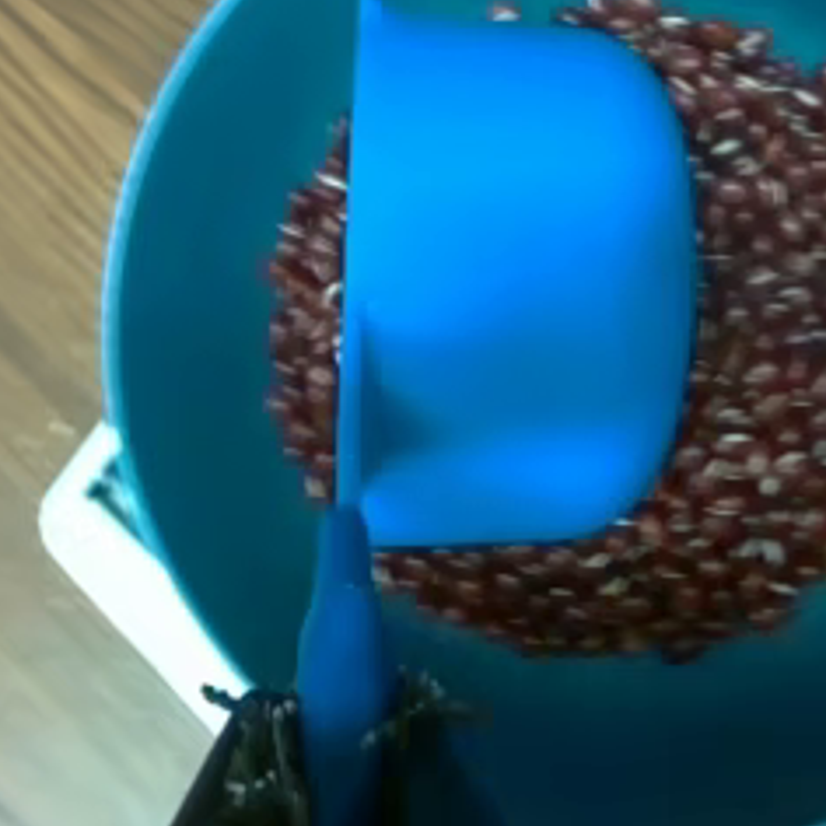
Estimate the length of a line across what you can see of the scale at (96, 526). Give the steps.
Physical span ≈ 7.6 cm
Edges: (68, 464), (199, 723)
Span in pixels = sqrt((199 - 68)^2 + (723 - 464)^2) = 290 px
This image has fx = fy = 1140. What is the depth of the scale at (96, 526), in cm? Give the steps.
Depth = focal length * physical span / span in pixels = 1140 * 7.6 / 290 = 29.9 cm
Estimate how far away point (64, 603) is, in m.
0.315
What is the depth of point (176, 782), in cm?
30.4
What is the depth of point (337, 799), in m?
0.074
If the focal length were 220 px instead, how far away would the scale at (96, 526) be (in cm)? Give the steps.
Depth = focal length * physical span / span in pixels = 220 * 7.6 / 290 = 5.8 cm
